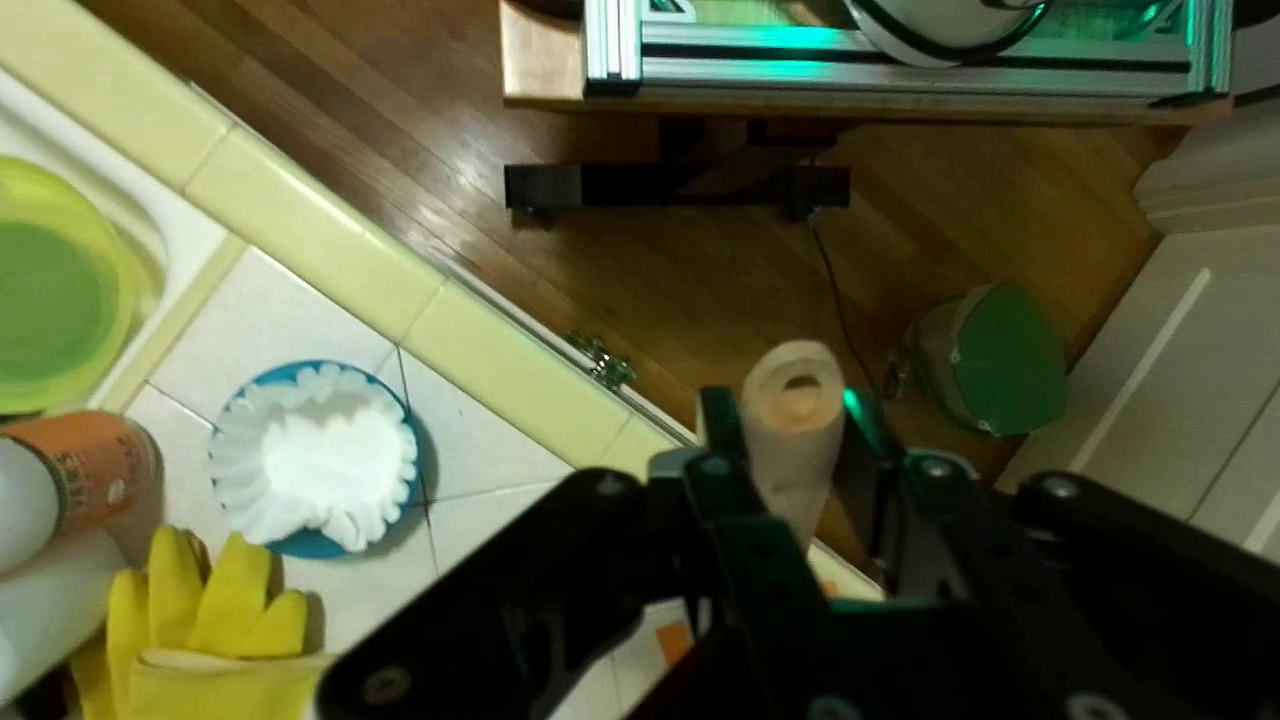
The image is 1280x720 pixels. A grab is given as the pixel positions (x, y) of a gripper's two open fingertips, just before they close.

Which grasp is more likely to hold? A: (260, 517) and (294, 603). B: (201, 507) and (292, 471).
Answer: B

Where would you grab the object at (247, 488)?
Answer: [[245, 369], [297, 421]]

